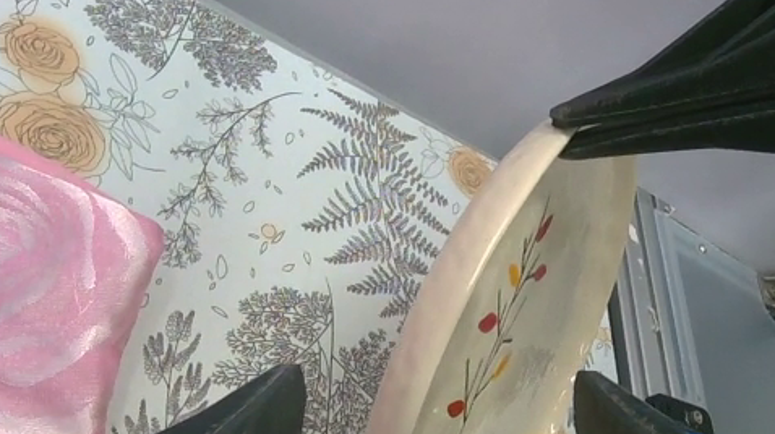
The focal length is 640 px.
**Work out how far left or right the round cream floral ceramic plate at pixel (467, 416) is from the claw.**
That's 0.009 metres to the right.

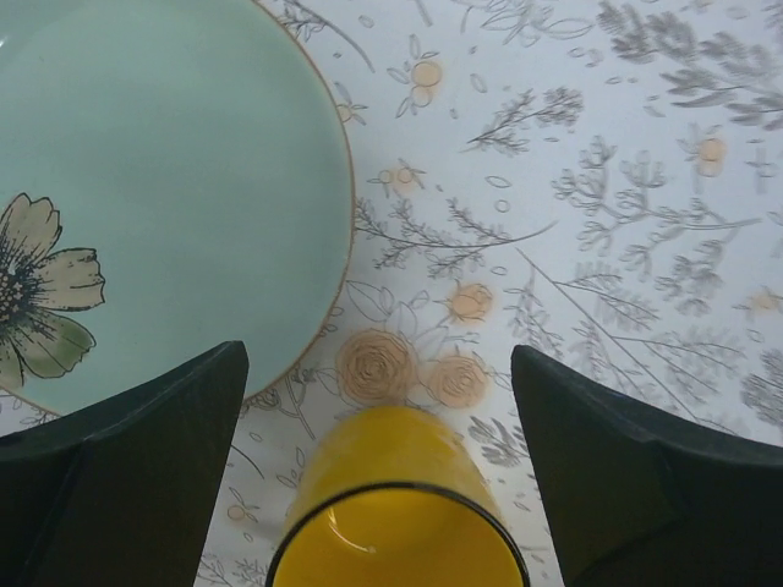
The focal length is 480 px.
**Work out how far left or right the large mint-green plate at pixel (178, 182) is from the claw.**
That's 0.094 metres to the left.

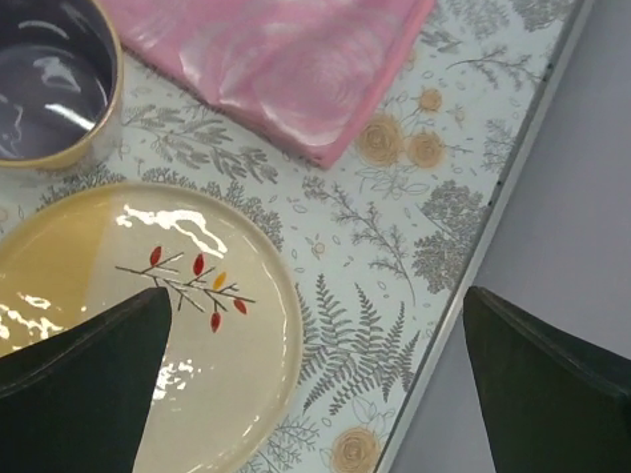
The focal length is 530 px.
**Work out how far left or right the cream three-section plate at pixel (111, 241) is from the claw.**
That's 0.130 metres to the left.

